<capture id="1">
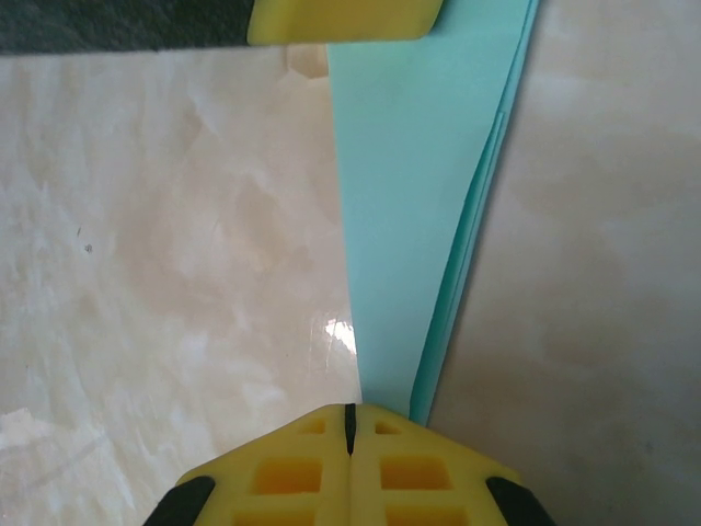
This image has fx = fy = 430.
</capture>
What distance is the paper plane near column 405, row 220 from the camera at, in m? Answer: 0.088m
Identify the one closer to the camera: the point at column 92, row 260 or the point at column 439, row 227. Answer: The point at column 439, row 227
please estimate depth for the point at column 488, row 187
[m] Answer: 0.078m
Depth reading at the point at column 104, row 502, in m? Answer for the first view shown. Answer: 0.162m
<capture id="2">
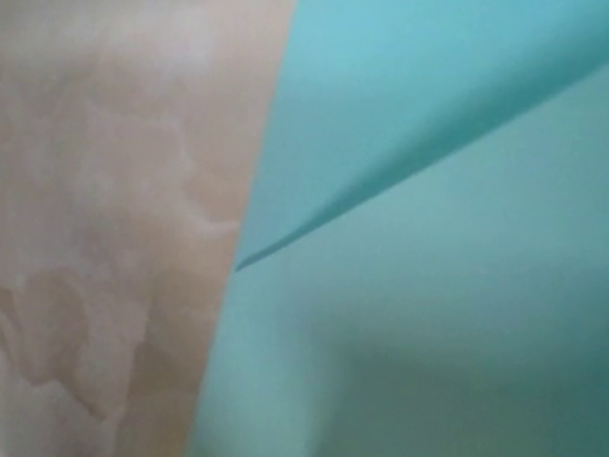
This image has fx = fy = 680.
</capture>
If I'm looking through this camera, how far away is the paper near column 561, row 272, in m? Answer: 0.065m
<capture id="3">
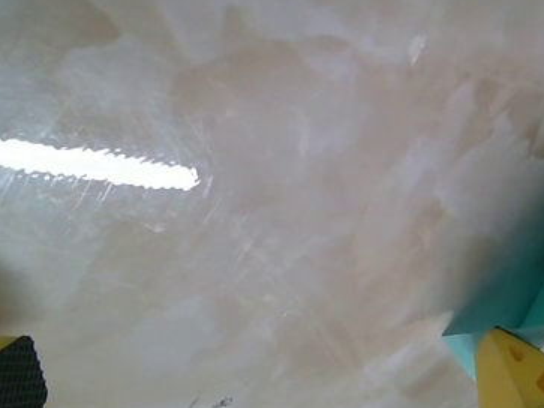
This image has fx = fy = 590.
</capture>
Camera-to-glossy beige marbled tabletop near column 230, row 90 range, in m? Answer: 0.098m
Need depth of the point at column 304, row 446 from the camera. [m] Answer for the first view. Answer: 0.073m
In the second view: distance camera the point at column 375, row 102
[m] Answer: 0.079m
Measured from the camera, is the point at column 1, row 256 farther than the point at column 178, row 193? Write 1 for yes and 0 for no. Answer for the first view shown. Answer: 1
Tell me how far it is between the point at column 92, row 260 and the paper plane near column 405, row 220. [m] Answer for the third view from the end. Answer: 0.131m
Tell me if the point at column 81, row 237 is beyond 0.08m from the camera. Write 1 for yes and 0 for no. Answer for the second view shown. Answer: 1
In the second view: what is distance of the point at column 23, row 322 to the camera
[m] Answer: 0.147m
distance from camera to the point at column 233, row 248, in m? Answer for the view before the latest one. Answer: 0.098m
